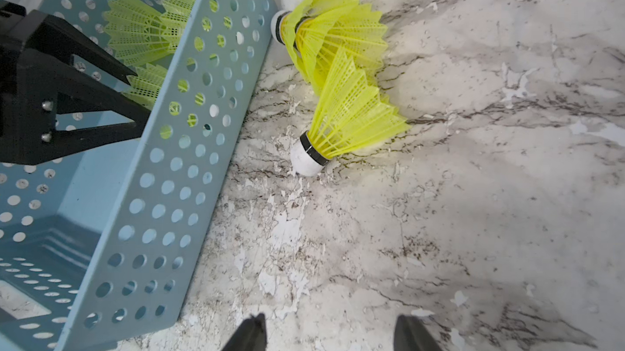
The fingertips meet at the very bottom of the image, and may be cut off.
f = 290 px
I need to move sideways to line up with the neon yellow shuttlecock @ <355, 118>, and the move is 1.9 centimeters right.
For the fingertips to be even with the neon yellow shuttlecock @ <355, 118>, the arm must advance 10.3 centimeters.
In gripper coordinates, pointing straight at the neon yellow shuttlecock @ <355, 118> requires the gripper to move up.
